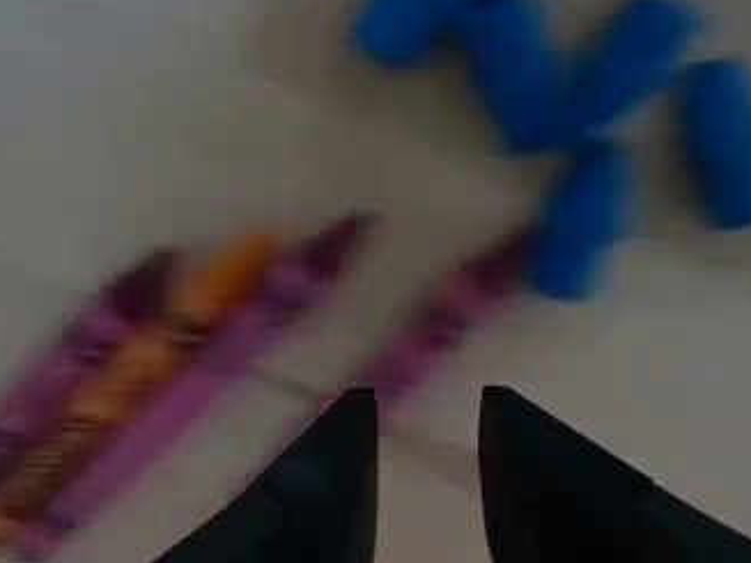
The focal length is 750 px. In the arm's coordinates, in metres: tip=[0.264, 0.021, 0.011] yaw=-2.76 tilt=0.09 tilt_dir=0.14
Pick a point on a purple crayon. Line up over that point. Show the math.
Purple crayon: at (306, 276)
Spot straight below the gripper: (434, 348)
Offset right in the image ≈ -0.022 m
Offset up in the image ≈ 0.013 m
Image right, in the arm's axes = (cos(yaw), sin(yaw)) = (cos(-2.76), sin(-2.76)) = (-0.928, -0.372)
Image up, in the arm's axes = (-sin(yaw), cos(yaw)) = (0.372, -0.928)
Move = offset right × image right + offset up × image up = -0.022 × (-0.928, -0.372) + 0.013 × (0.372, -0.928) = (0.025, -0.004) m
Target = tip + move = (0.264, 0.021) + (0.025, -0.004) = (0.289, 0.017) m
Distance to move = √(0.025² + (-0.004)²) = 0.025 m
Already lined up (within 0.02 m)? 0.025 ≥ 0.02, so no
